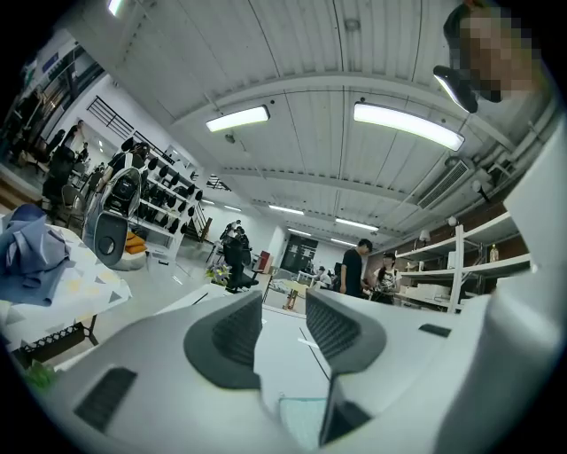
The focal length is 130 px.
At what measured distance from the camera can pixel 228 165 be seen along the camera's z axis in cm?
355.7

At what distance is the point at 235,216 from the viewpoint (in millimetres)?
5007

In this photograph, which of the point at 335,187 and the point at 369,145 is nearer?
the point at 369,145

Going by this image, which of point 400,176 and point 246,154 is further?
point 246,154

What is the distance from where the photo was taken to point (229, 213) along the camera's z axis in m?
5.09

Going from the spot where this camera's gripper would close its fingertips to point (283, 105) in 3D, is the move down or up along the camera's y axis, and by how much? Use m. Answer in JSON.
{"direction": "up", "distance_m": 1.748}

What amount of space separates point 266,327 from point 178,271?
2.87 meters

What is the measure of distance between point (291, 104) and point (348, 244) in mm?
4349

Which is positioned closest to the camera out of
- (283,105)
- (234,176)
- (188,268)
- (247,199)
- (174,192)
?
(283,105)

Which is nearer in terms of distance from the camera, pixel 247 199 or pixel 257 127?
pixel 257 127

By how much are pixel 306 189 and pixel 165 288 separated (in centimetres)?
359.5

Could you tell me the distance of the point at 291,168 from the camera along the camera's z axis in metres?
2.85

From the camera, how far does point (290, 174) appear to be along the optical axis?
2998 mm

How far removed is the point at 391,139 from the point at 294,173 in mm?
2023

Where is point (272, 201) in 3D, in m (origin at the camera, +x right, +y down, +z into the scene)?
(-0.432, -0.897, 4.819)

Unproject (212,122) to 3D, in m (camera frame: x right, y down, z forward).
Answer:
(-1.140, -1.640, 1.663)

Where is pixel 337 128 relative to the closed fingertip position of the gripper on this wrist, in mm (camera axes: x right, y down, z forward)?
(753, -1450, 1474)

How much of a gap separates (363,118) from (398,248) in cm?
437.2

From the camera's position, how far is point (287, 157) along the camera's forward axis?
8.403 feet

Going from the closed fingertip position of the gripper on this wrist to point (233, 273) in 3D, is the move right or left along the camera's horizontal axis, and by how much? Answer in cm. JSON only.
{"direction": "left", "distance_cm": 79.5}

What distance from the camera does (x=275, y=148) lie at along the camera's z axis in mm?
2423

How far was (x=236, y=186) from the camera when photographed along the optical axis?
170.93 inches

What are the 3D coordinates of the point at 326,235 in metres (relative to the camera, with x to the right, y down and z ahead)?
(1.507, 0.325, 4.671)

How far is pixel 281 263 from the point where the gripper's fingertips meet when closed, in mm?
5049

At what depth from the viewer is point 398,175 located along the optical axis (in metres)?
1.84

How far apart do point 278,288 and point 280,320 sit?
1.91 m

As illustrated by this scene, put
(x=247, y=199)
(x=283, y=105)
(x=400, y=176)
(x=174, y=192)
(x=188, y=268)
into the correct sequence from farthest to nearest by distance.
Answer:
(x=247, y=199) > (x=188, y=268) > (x=174, y=192) > (x=400, y=176) > (x=283, y=105)
